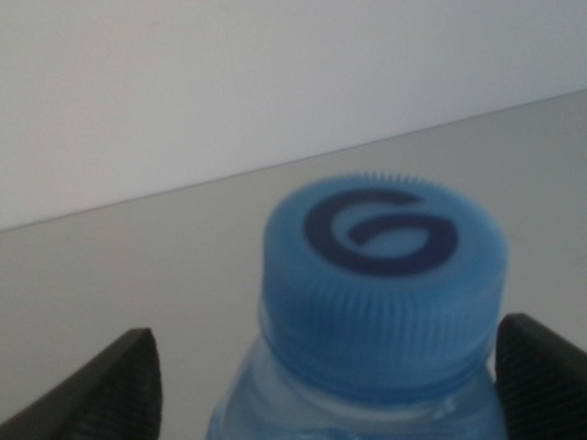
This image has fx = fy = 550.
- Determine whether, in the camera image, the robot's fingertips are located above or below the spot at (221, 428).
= above
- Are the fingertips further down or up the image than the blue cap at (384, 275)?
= down
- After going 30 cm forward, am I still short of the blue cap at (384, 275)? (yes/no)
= no
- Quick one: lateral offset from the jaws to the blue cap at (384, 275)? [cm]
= right 3.8
